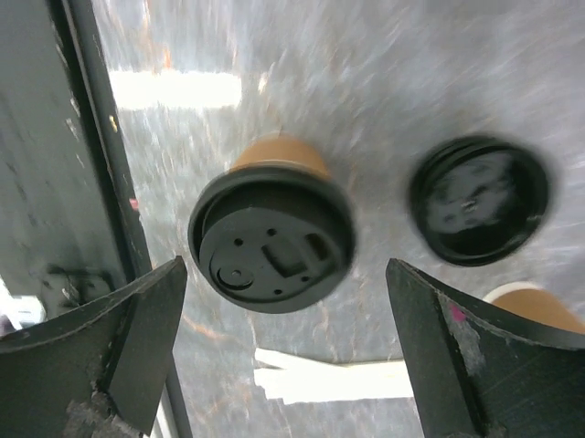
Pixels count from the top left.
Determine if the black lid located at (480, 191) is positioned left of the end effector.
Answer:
No.
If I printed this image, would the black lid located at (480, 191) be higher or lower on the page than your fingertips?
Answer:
Higher.
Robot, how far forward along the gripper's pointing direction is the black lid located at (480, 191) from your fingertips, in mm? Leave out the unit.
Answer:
94
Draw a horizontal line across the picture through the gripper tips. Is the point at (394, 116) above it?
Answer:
Yes.
